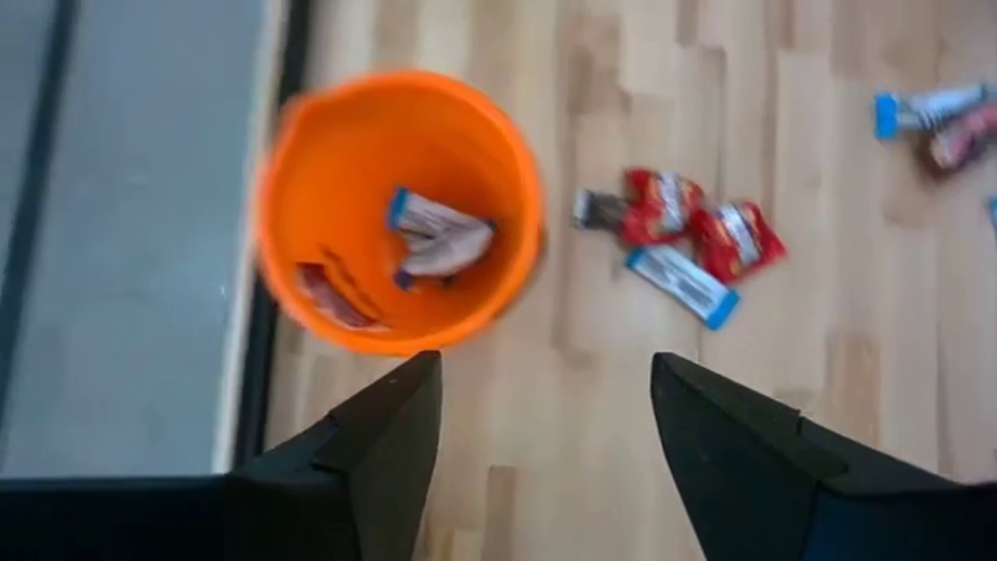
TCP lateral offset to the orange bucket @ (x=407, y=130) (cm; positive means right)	-7.4
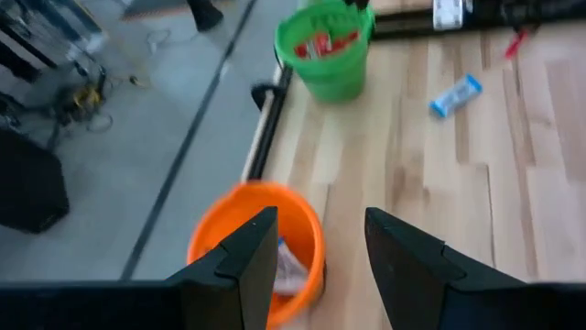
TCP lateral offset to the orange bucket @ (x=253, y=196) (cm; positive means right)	-6.6
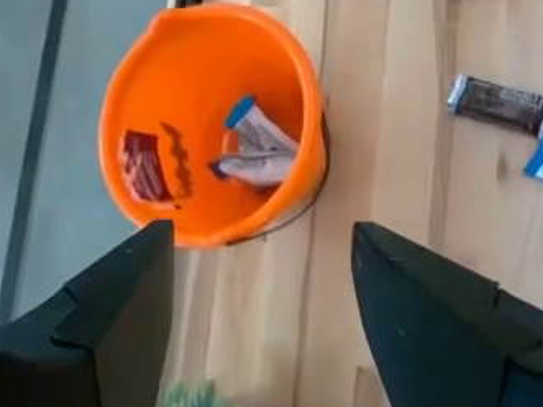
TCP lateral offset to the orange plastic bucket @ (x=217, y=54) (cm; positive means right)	-1.1
